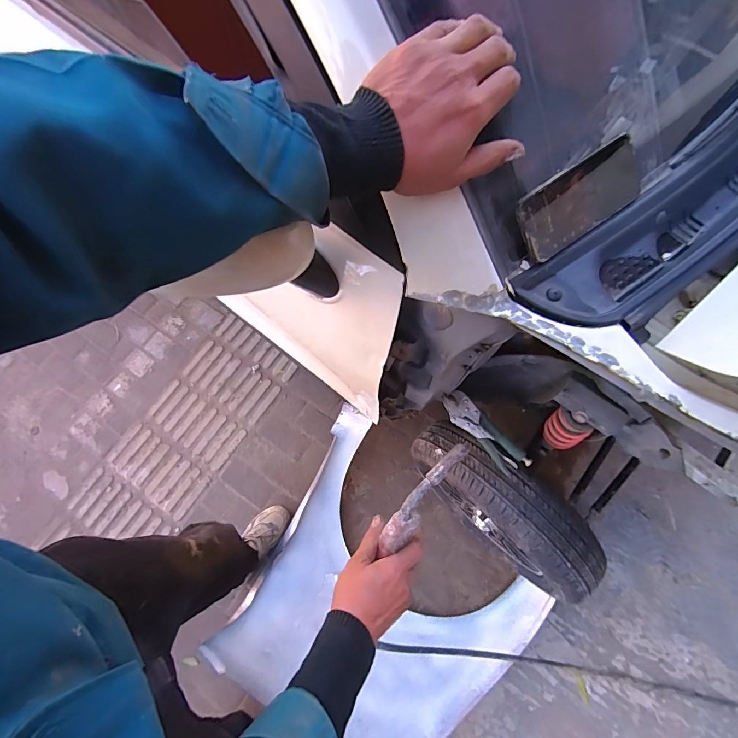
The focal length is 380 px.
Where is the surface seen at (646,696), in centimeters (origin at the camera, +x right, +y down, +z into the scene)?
(73.5, 86.6, 101.4)

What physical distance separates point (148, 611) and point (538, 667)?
1.066m

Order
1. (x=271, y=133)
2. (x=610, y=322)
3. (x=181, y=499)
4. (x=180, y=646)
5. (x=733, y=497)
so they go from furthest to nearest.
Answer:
(x=181, y=499), (x=180, y=646), (x=733, y=497), (x=610, y=322), (x=271, y=133)

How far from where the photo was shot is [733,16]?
0.937 metres

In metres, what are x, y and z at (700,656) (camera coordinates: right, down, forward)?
(0.880, 0.763, 1.019)

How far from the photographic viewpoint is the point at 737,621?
3.371 feet

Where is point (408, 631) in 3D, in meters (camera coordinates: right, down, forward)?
(0.117, 0.787, 1.152)

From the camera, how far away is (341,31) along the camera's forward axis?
1.787 feet

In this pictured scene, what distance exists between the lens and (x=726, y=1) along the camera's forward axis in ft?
3.025

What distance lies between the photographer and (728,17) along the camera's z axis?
3.075ft

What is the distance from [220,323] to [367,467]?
0.825m

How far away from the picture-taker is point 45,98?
0.183 meters

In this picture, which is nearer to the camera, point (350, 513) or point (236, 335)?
point (350, 513)

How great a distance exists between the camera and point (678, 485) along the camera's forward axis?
1202 mm

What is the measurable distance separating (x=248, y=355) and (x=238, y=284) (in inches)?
45.71

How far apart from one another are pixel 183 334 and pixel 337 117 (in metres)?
1.462

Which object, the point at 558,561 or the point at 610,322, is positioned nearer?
the point at 610,322

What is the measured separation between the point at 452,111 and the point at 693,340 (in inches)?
13.14

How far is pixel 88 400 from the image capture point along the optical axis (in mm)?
1498

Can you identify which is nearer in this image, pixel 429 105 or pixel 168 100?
pixel 168 100

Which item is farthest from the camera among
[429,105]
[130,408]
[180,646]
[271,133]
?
[130,408]

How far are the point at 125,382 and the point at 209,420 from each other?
39.3 centimetres

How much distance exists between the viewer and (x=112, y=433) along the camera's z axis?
1.450m
